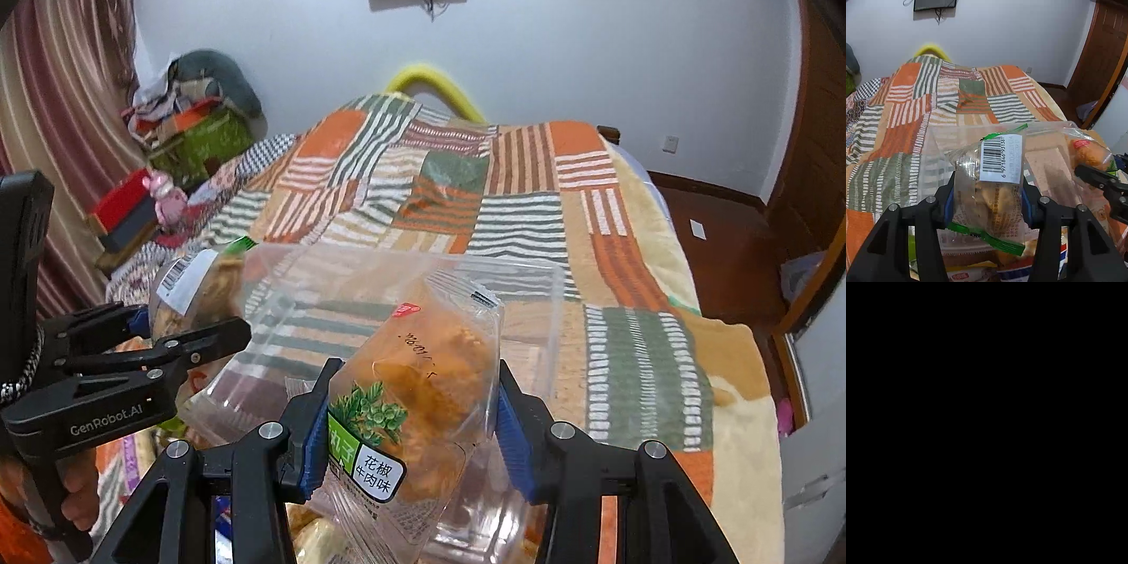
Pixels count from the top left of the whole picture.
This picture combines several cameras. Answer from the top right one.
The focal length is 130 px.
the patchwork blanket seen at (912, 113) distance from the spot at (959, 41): 1.16 metres
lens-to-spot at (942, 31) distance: 0.92 metres
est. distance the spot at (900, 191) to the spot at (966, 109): 0.31 metres
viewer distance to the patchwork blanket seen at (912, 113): 0.39 metres
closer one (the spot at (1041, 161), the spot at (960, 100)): The spot at (1041, 161)
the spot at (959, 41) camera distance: 1.07 metres
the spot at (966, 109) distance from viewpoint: 0.42 metres
